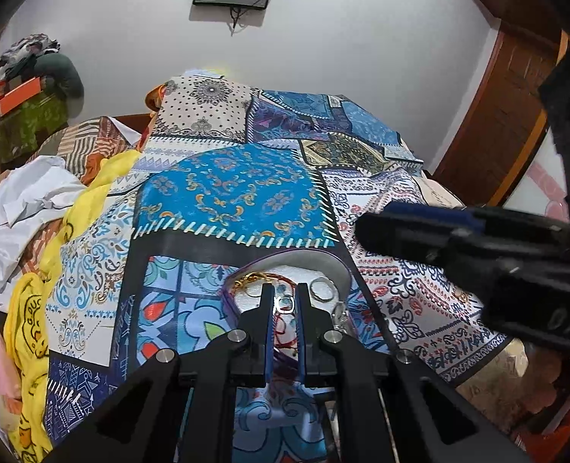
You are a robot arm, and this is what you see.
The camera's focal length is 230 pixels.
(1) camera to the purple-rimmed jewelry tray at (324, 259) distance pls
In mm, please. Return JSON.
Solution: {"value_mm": 194}
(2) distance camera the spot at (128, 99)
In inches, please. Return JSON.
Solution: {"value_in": 40}
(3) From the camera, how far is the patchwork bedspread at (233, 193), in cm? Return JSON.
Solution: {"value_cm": 26}
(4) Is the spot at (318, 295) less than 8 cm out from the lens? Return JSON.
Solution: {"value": false}
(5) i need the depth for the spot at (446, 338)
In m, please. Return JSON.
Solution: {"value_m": 0.14}
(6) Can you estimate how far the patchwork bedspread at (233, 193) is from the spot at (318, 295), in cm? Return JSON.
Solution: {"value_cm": 16}
